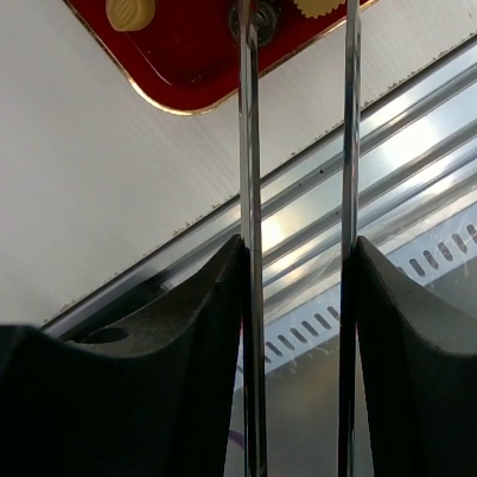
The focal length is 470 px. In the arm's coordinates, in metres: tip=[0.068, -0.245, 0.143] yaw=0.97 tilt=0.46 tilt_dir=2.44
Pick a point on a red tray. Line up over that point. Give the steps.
Red tray: at (179, 62)
Spot straight below the gripper: (288, 131)
Offset right in the picture: about -0.057 m
Offset up in the picture: about 0.039 m
Picture right, in the arm's axes = (cos(yaw), sin(yaw)) = (cos(0.97), sin(0.97)) = (0.565, 0.825)
Picture up, in the arm's axes = (-sin(yaw), cos(yaw)) = (-0.825, 0.565)
Move = offset right * picture right + offset up * picture up = -0.057 * (0.565, 0.825) + 0.039 * (-0.825, 0.565) = (-0.064, -0.025) m
Target = tip + move = (0.068, -0.245) + (-0.064, -0.025) = (0.004, -0.270) m
Length of the move = sqrt((-0.064)^2 + (-0.025)^2) = 0.069 m
Lined up before the move (within 0.02 m)? 0.069 >= 0.02, so no
